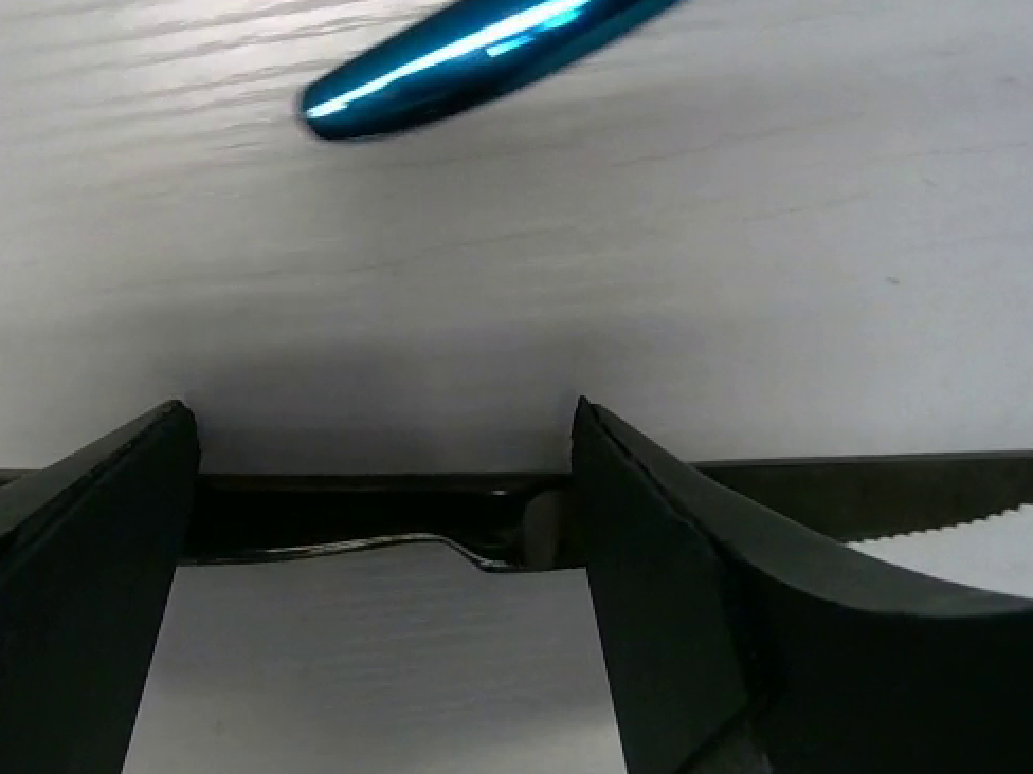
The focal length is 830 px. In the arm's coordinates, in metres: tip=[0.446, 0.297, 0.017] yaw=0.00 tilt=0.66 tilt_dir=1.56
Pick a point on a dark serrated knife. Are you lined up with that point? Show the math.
Dark serrated knife: pixel (375, 523)
Spot straight below the gripper: (382, 423)
Gap right in the picture ≈ -0.001 m
Gap up in the picture ≈ -0.019 m
Picture right, in the arm's axes = (cos(yaw), sin(yaw)) = (cos(0.00), sin(0.00)) = (1.000, 0.000)
Picture up, in the arm's axes = (-sin(yaw), cos(yaw)) = (0.000, 1.000)
Move = gap right · picture right + gap up · picture up = -0.001 · (1.000, 0.000) + (-0.019) · (0.000, 1.000) = (-0.001, -0.019) m
New position = tip + move = (0.446, 0.297) + (-0.001, -0.019) = (0.445, 0.278) m
Distance to move = √((-0.001)² + (-0.019)²) = 0.019 m
Lined up (within 0.02 m)? 0.019 < 0.02, so yes
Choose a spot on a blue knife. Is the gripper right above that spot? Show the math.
Blue knife: pixel (587, 13)
Spot straight below the gripper: (382, 423)
Gap right in the picture ≈ 0.032 m
Gap up in the picture ≈ 0.069 m
Picture right, in the arm's axes = (cos(yaw), sin(yaw)) = (cos(0.00), sin(0.00)) = (1.000, 0.000)
Picture up, in the arm's axes = (-sin(yaw), cos(yaw)) = (0.000, 1.000)
Move = gap right · picture right + gap up · picture up = 0.032 · (1.000, 0.000) + 0.069 · (0.000, 1.000) = (0.032, 0.069) m
New position = tip + move = (0.446, 0.297) + (0.032, 0.069) = (0.478, 0.366) m
Distance to move = √(0.032² + 0.069²) = 0.076 m
Lined up (within 0.02 m)? 0.076 ≥ 0.02, so no
